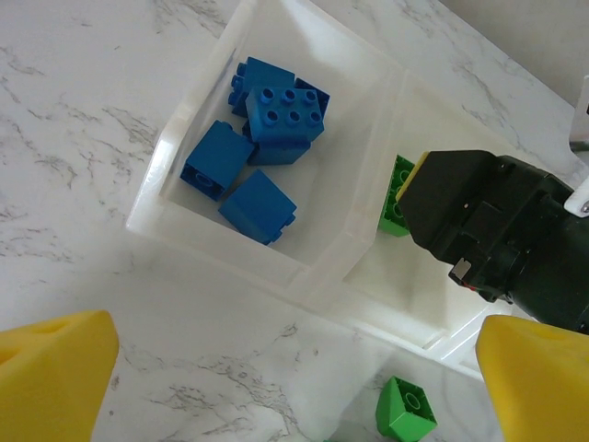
The width of the blue brick at (219, 156) is three centimetres.
The scene depth at the green lego at (406, 418) is twenty-five centimetres.
The estimate for the length of the blue brick at (219, 156) is five centimetres.
